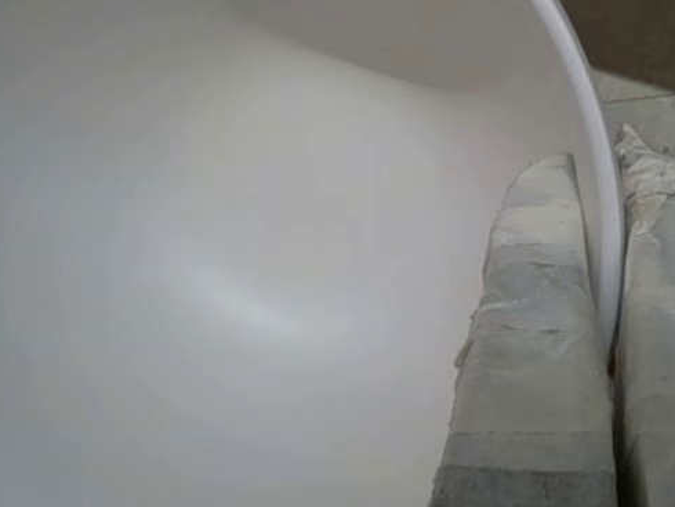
(1) Distance, the white dish located at (164, 192) to the spot at (46, 158) in cm?
Solution: 2.1
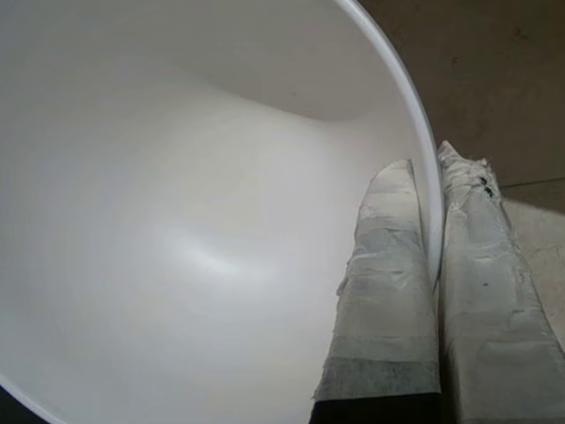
(2) Distance, the dish located at (152, 186) to the spot at (463, 52) in cm?
Solution: 60.4
